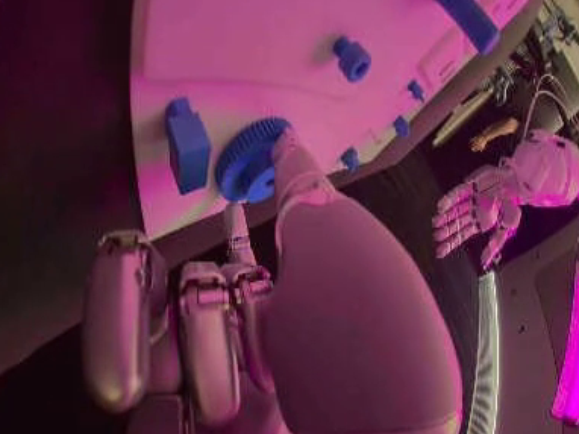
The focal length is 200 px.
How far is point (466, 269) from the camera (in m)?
1.716
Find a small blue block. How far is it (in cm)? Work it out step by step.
Pixel: (187, 143)
Edge pixels: (181, 97), (195, 190)
Apparent size = √((195 − 181)² + (190 − 97)²) = 94 px
Real size ≈ 3.1 cm
Distance from the camera = focal length × real size / apparent size = 200 × 3.1 / 94 = 6.6 cm
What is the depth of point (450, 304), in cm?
138.6
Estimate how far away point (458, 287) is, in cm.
153.7
